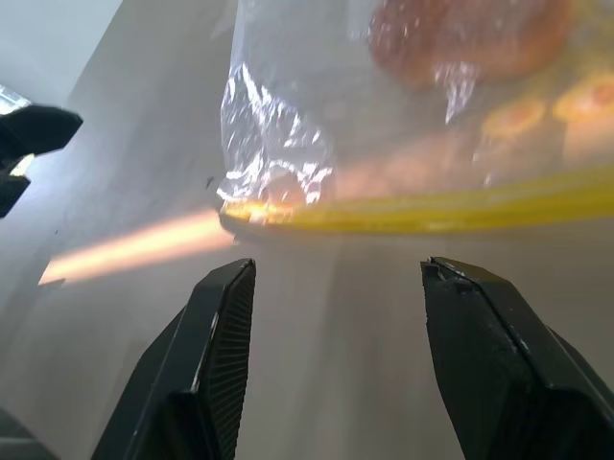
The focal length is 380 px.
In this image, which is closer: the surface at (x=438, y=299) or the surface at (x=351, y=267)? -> I'd say the surface at (x=438, y=299).
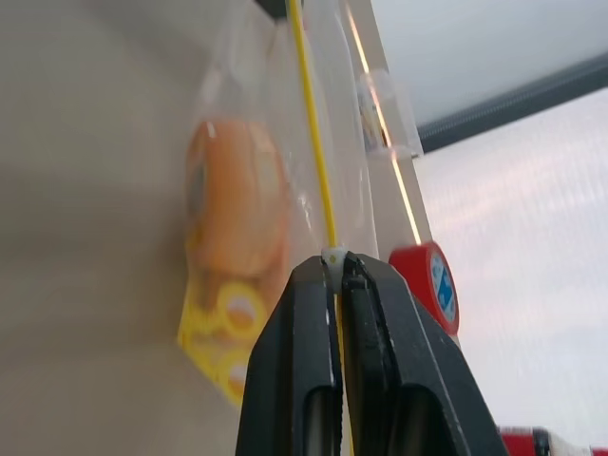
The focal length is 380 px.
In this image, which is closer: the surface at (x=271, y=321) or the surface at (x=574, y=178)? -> I'd say the surface at (x=271, y=321).
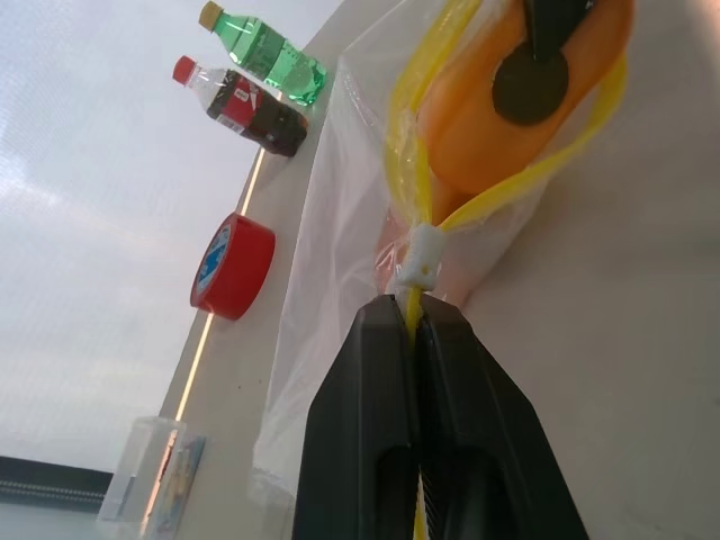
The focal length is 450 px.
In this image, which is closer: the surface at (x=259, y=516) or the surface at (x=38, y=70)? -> I'd say the surface at (x=259, y=516).
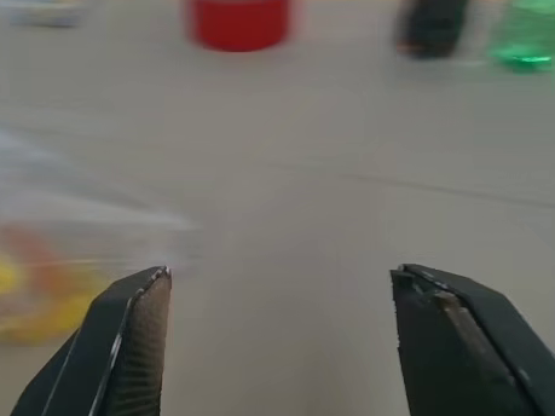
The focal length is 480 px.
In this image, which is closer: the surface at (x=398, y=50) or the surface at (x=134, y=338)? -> I'd say the surface at (x=134, y=338).
